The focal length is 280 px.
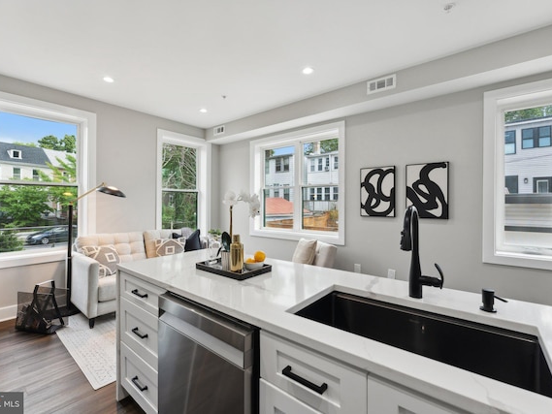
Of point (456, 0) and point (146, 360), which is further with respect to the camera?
point (456, 0)

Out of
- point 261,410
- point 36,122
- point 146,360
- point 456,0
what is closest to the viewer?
point 261,410

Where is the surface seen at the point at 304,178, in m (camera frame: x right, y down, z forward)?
(0.43, -0.44, 4.38)

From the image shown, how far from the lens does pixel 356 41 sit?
2463 mm

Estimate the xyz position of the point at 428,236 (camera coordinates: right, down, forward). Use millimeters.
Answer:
(1668, 319, 3127)

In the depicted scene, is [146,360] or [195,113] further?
[195,113]

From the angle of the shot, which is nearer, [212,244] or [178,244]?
[212,244]

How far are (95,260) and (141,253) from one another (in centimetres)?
66

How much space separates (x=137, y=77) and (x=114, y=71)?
22cm

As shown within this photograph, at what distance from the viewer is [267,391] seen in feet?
3.36

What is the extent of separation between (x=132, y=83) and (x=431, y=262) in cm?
397

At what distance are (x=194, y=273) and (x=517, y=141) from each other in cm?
323

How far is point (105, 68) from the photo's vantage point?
2.85m

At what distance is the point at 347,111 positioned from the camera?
3.54m

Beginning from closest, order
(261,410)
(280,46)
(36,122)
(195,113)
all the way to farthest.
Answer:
(261,410), (280,46), (36,122), (195,113)

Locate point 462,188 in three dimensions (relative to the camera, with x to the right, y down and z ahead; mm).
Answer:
(1897, -189, 2918)

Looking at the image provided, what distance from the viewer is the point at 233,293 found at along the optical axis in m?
1.32

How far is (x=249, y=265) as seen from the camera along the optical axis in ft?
5.66

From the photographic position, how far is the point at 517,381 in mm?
1007

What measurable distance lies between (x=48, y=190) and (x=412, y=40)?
4.35 meters

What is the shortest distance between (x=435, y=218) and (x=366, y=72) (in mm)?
1739

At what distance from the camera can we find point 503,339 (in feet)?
3.39

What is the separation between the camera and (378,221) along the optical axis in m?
3.46
